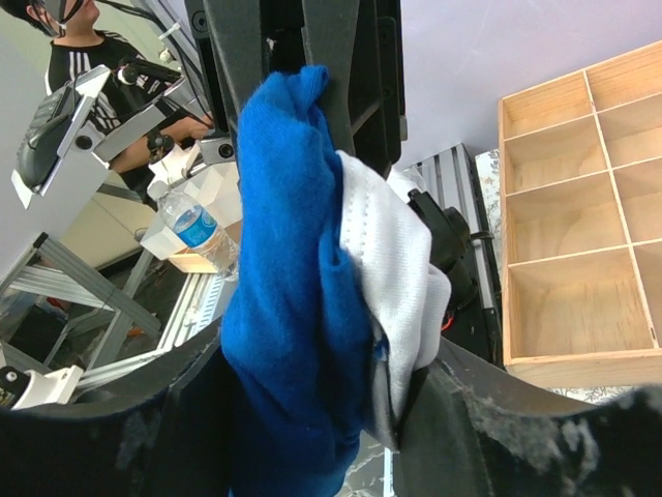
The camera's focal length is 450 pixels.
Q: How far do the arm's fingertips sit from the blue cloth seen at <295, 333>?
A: 6.4 cm.
